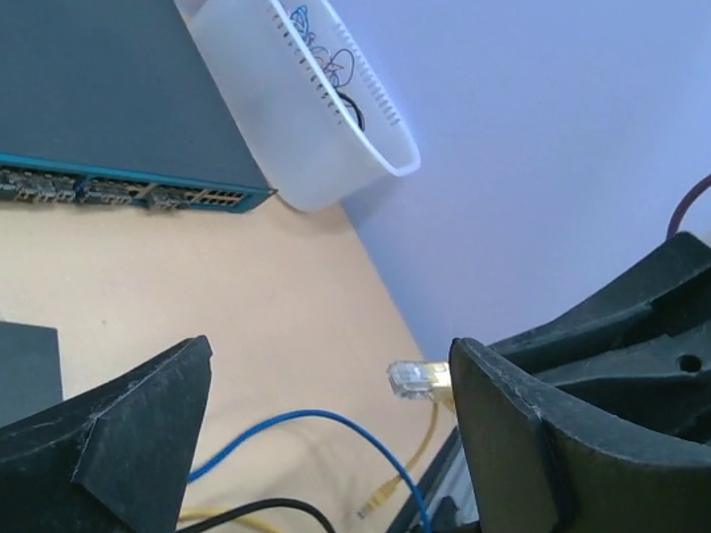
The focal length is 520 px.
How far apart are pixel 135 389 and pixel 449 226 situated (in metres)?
0.759

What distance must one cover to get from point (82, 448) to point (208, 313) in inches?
15.24

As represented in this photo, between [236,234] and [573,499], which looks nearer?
[573,499]

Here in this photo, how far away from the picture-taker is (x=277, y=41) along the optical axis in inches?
23.42

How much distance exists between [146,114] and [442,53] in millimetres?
511

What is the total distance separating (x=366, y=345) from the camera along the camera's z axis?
0.680 metres

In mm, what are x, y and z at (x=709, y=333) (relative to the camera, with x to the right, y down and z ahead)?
(131, 25, 191)

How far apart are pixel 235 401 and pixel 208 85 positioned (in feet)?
1.163

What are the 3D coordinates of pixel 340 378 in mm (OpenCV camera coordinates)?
(-17, 127, 583)

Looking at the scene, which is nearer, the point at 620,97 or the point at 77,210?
the point at 77,210

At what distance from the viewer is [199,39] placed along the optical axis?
0.651 meters

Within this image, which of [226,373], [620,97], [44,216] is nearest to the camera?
[44,216]

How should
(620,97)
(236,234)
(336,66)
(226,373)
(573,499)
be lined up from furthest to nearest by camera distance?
1. (336,66)
2. (620,97)
3. (236,234)
4. (226,373)
5. (573,499)

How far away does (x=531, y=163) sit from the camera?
2.535ft

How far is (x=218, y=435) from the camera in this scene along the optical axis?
1.290 feet

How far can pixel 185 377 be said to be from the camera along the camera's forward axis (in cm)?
12.8

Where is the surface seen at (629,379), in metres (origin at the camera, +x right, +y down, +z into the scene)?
(0.096, 0.040, 0.181)

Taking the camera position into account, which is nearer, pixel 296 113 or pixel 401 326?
pixel 296 113

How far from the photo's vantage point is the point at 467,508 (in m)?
0.672

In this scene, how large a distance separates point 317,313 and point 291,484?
226 mm

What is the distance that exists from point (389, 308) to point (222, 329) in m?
0.389

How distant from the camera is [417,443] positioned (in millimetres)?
658

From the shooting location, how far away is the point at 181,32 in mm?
587
